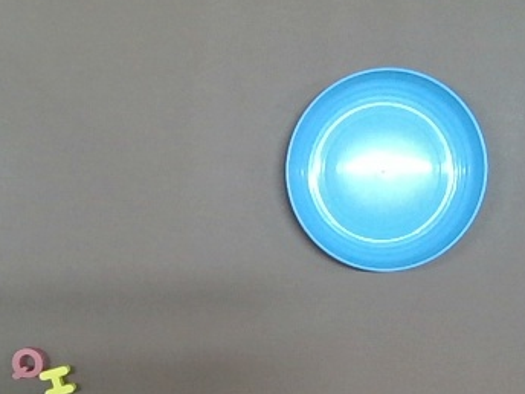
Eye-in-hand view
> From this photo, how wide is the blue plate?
7.7 inches.
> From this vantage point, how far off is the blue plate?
23.4 inches.
